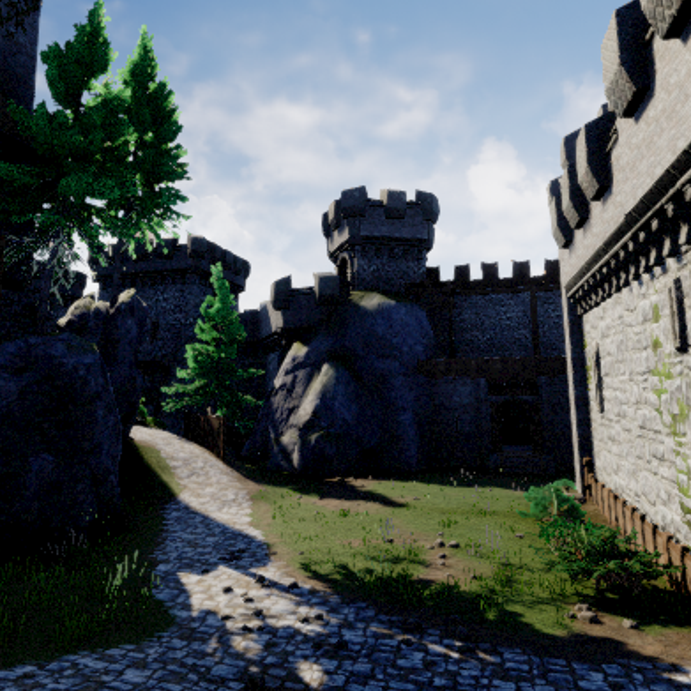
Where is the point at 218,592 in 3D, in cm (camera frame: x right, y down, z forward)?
(-291, 550, 1299)

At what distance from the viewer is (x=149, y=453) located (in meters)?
26.2

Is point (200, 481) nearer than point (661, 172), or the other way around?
point (661, 172)

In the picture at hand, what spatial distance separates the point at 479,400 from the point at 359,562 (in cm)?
1793

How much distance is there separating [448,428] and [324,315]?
10.3 meters

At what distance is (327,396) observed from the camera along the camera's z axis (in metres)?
30.9

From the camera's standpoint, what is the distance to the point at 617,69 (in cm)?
1165

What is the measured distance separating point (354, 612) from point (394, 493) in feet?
39.4

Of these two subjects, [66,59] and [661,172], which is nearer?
[661,172]

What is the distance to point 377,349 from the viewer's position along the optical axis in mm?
32970

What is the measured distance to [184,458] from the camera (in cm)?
2645

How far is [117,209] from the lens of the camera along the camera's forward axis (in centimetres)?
2385

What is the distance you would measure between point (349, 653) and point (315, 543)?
6987 mm

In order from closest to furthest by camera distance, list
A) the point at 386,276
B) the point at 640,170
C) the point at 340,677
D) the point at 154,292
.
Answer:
the point at 340,677 → the point at 640,170 → the point at 386,276 → the point at 154,292

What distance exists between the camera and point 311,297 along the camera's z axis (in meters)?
36.4

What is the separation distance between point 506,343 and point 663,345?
25.2 meters

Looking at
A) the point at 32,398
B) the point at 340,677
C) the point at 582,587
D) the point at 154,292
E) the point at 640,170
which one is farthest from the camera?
the point at 154,292

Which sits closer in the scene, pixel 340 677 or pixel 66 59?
pixel 340 677

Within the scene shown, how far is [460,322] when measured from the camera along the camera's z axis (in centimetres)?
3906

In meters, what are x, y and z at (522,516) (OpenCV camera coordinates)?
(5.82, 5.65, 19.86)

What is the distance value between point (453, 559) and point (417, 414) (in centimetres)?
1620

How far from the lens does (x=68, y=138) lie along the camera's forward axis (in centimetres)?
1798

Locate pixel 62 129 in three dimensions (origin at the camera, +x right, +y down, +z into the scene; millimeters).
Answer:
(-9574, -7295, 17993)
